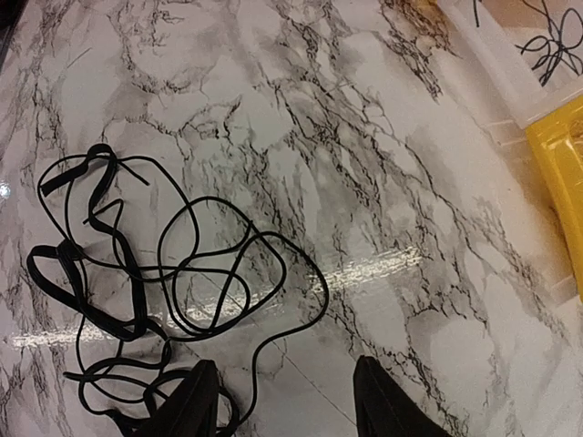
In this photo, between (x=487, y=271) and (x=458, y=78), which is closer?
(x=487, y=271)

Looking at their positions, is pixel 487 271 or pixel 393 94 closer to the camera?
pixel 487 271

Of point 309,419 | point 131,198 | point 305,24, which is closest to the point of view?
point 309,419

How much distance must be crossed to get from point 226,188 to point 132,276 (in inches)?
2.86

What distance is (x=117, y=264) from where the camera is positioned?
16.8 cm

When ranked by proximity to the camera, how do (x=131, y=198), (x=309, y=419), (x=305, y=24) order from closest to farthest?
(x=309, y=419), (x=131, y=198), (x=305, y=24)

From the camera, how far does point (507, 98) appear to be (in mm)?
160

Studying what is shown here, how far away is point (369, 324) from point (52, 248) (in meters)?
0.19

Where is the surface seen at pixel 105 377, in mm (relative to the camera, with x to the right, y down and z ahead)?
(-104, 94, 146)

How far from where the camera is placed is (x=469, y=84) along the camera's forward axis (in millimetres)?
193

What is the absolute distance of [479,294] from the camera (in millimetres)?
158

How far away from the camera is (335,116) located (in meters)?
0.19

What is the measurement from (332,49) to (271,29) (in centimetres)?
5.0

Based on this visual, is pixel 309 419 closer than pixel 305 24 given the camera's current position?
Yes

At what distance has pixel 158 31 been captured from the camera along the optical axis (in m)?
0.21

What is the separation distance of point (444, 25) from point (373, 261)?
0.689 ft

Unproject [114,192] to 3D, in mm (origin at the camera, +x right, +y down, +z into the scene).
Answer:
(-108, -15, 179)

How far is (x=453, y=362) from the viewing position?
150 mm

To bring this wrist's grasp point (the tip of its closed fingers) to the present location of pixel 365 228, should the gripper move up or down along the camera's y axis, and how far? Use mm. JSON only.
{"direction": "up", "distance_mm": 45}

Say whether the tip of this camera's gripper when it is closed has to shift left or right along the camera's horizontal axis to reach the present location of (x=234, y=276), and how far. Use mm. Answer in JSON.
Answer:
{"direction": "left", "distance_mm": 25}

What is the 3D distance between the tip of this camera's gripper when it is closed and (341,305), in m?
0.07

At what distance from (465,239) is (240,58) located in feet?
0.62

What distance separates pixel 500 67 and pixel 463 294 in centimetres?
14.9

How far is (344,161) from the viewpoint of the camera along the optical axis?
18.0 cm

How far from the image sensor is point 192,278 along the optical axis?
0.544ft

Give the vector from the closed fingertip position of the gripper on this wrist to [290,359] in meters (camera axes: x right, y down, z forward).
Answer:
(0.002, 0.024, 0.061)

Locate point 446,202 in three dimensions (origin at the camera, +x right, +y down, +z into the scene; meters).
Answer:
(0.098, -0.008, 0.172)
